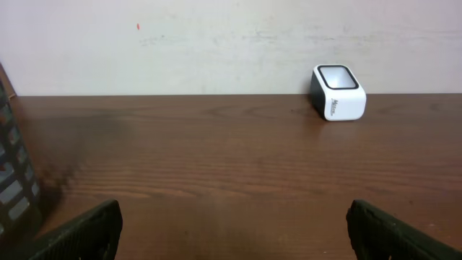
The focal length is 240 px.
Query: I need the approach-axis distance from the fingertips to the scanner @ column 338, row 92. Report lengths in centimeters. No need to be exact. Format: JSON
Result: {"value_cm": 38}
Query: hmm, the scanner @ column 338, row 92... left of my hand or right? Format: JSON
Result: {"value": "right"}
